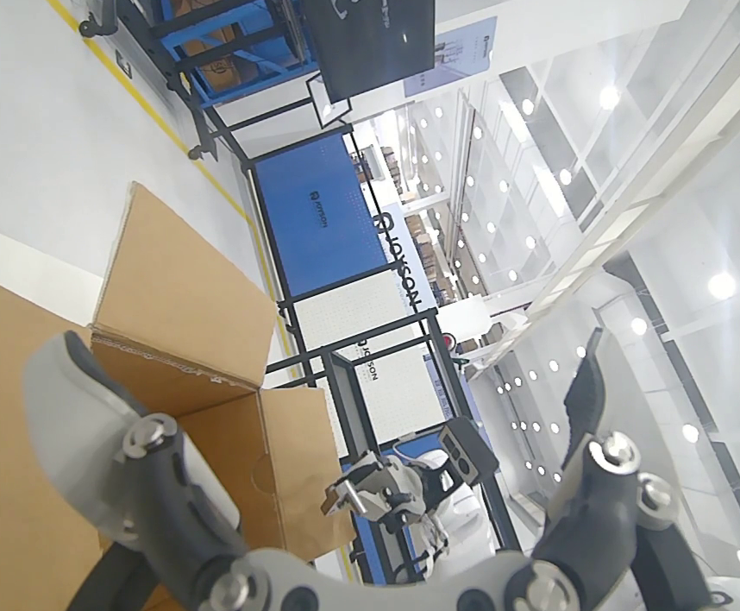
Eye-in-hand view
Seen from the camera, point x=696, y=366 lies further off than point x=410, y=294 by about 1.17 m.
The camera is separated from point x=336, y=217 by 3.61 m.
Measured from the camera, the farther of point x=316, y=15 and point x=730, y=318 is point x=730, y=318.
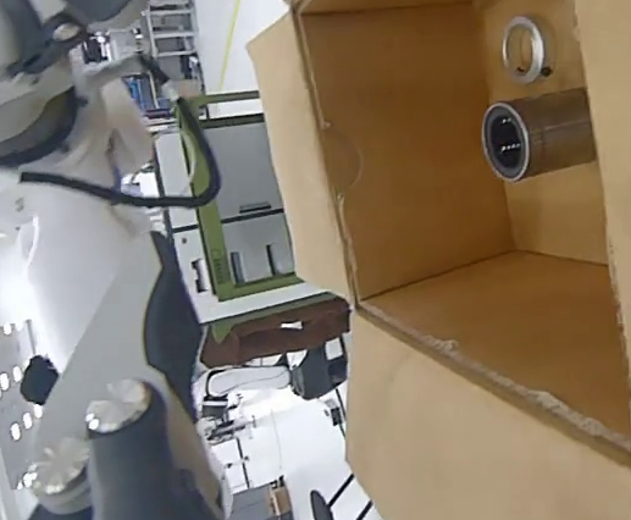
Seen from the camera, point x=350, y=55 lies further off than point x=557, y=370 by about 0.21 m.
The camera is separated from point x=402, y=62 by 0.49 m.
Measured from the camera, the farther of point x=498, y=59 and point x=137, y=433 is point x=498, y=59.
